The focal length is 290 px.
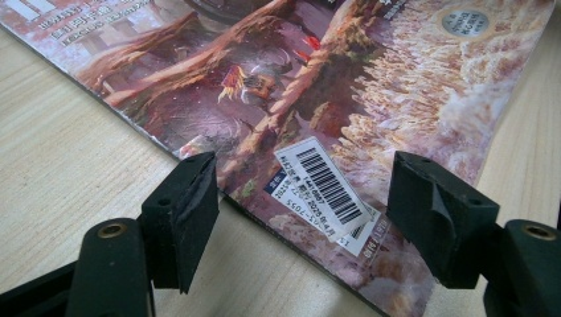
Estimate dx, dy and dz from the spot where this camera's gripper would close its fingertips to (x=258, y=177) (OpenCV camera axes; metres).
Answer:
(-0.018, 0.000, -0.001)

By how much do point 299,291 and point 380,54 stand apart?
12.4 cm

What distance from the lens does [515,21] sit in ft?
0.586

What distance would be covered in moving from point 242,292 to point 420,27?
171 millimetres

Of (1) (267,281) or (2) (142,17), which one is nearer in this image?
(1) (267,281)

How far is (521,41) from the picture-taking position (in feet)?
0.553

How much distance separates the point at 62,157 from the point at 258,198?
0.079m

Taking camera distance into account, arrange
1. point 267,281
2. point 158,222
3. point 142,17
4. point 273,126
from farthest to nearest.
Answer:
point 142,17 > point 273,126 > point 267,281 > point 158,222

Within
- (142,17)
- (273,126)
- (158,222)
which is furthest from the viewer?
(142,17)

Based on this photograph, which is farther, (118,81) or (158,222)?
(118,81)

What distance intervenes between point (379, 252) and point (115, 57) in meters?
0.143

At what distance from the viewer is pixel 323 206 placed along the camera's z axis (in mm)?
110

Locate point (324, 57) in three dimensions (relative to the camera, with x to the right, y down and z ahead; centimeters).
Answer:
(2.3, -5.2, 14.6)

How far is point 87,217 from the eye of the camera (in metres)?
0.102

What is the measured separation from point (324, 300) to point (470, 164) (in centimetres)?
8.7

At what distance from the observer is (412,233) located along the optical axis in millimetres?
83

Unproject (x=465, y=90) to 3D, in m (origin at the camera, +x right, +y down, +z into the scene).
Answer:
(0.093, -0.035, 0.144)

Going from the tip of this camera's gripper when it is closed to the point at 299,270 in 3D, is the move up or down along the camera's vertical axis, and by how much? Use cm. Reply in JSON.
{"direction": "down", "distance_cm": 3.1}

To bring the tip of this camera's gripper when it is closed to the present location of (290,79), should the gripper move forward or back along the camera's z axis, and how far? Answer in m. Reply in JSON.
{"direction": "forward", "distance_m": 0.023}

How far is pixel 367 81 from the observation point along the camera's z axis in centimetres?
14.1

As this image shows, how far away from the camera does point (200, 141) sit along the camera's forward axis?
117 millimetres

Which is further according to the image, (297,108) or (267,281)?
(297,108)

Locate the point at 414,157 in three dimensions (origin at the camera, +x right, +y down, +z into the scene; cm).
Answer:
(4.2, 0.0, 8.9)

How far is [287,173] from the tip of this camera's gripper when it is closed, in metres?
0.007

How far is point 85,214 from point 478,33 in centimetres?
22.1

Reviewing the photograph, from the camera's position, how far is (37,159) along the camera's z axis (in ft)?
0.366

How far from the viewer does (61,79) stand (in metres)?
0.133
